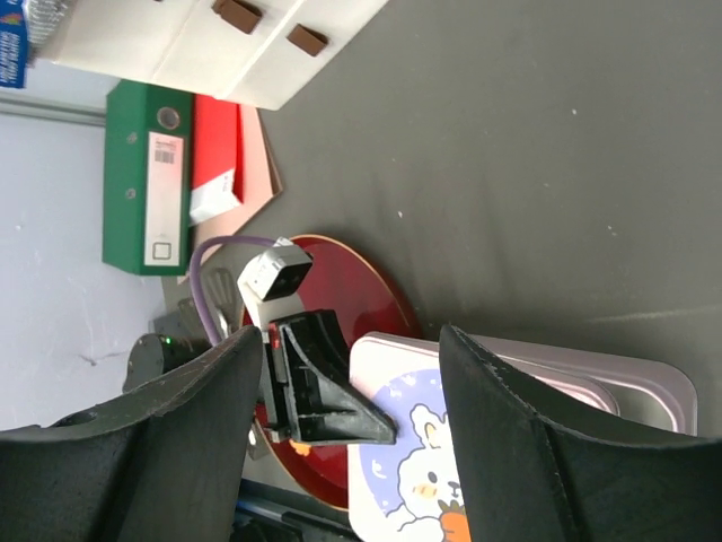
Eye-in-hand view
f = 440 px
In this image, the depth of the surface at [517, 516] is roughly 78 mm.
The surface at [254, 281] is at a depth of 361 mm.
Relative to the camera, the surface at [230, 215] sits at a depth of 602 mm.
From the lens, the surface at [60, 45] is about 347 mm away.
